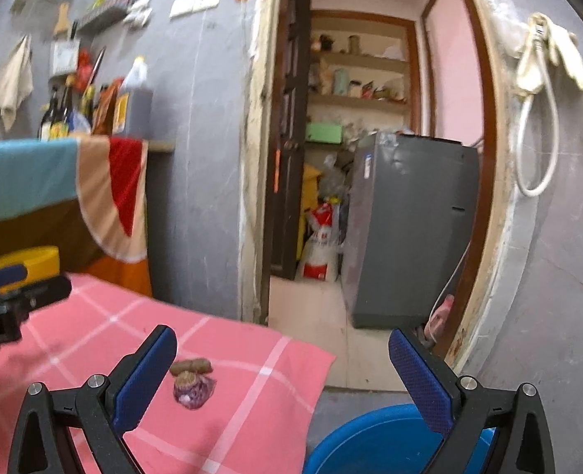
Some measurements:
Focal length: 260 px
the spot at 416,77 depth (from camera)	1427 millimeters
range offset the spot at 280,329 behind the spot at 212,182	417 millimeters
range to the spot at 402,288	997 millimeters
the spot at 112,145 distance to camera	394 millimeters
depth reading for the spot at 78,322	222 millimeters
viewer distance to the spot at 306,315	1177 millimeters
